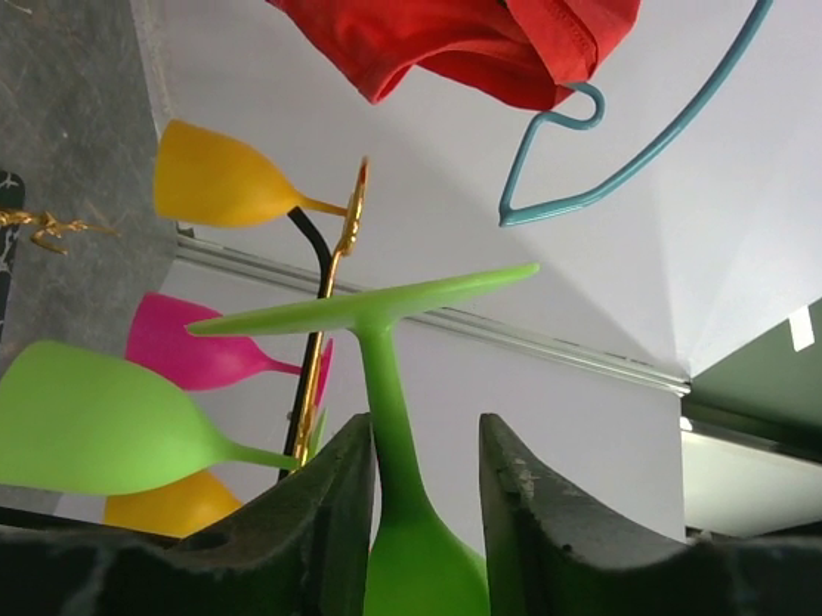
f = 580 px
From the camera's view, does the gripper sit left or right of the red cloth @ (518,52)? -> left
If someone slid the red cloth @ (518,52) over to the stem @ (405,502), would it travel up or down in the frame? -> down
Okay, so there's the red cloth @ (518,52). Is the stem @ (405,502) closer to the camera than that, or farther? -> closer
